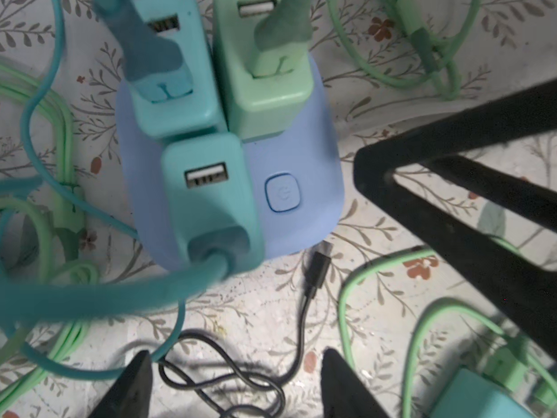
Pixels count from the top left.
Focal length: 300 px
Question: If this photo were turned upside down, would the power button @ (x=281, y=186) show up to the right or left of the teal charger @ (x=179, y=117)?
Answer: left

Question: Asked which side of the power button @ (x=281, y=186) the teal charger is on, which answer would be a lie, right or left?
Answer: right

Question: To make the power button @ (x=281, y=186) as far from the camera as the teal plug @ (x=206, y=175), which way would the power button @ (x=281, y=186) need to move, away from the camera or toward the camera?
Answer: toward the camera

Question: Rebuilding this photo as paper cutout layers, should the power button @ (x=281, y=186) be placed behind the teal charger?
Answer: yes

